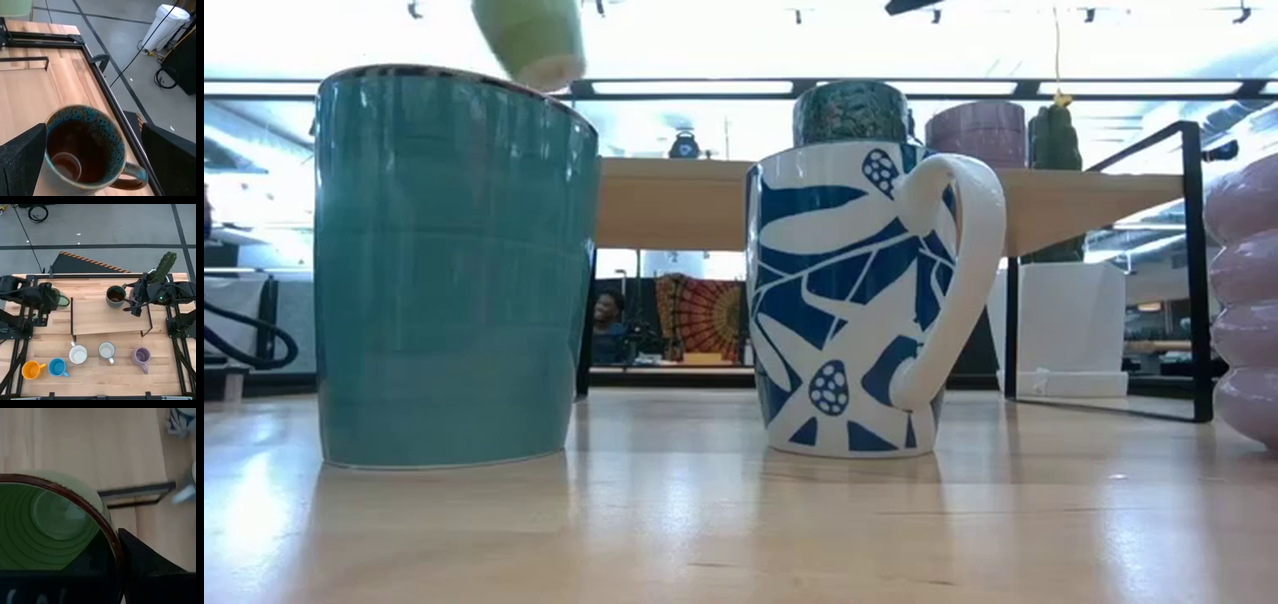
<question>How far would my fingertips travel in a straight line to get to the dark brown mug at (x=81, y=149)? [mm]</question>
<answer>That's about 175 mm.</answer>
